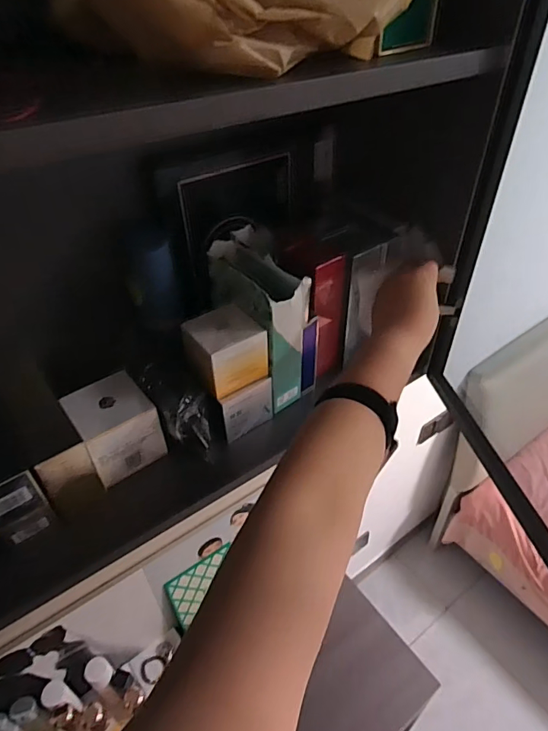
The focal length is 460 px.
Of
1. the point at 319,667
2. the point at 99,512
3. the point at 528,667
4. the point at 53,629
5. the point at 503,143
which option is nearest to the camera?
the point at 503,143

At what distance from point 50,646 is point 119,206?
854 mm

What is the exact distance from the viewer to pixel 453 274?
0.548m

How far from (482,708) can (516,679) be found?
0.173 m

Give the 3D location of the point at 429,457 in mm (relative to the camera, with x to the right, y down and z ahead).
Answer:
(630, 372, 1872)

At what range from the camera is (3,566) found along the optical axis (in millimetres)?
455

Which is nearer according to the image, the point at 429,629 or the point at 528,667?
the point at 528,667

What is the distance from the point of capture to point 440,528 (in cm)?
205.5

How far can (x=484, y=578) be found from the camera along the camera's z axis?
1.923m

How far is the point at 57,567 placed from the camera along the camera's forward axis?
0.484 meters

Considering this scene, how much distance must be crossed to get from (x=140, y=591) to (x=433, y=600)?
177.9cm

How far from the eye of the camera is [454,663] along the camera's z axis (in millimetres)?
1789

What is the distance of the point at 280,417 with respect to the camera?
0.587 meters

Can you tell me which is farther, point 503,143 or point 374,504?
point 374,504

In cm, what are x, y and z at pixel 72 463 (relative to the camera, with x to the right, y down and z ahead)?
(-19.6, 9.5, 45.0)

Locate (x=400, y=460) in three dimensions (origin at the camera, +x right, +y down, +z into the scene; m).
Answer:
(0.496, 0.373, 1.807)

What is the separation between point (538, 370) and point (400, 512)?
2.570 feet

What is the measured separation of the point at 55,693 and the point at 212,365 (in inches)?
36.76

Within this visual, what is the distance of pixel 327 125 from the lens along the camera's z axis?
0.601 meters

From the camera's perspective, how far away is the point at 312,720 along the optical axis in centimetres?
101.0

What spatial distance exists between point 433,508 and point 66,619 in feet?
5.216

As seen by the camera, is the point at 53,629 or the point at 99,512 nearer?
the point at 99,512

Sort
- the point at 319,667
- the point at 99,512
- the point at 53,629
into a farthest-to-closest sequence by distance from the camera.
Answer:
1. the point at 319,667
2. the point at 53,629
3. the point at 99,512
